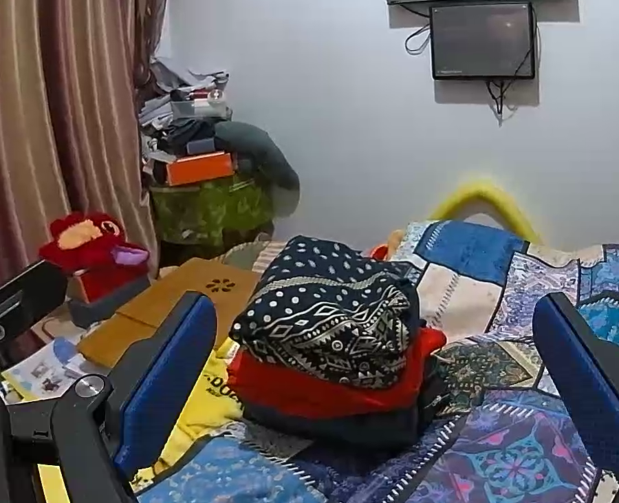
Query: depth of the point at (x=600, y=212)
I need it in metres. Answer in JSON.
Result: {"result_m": 1.345}
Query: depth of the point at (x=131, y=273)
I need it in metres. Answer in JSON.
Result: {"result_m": 1.281}
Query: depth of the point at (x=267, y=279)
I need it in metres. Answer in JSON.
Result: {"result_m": 0.512}
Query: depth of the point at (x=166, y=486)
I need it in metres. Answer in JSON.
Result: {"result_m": 0.487}
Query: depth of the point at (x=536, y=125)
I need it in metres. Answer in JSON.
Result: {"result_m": 1.360}
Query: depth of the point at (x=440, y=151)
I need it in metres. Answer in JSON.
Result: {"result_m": 1.599}
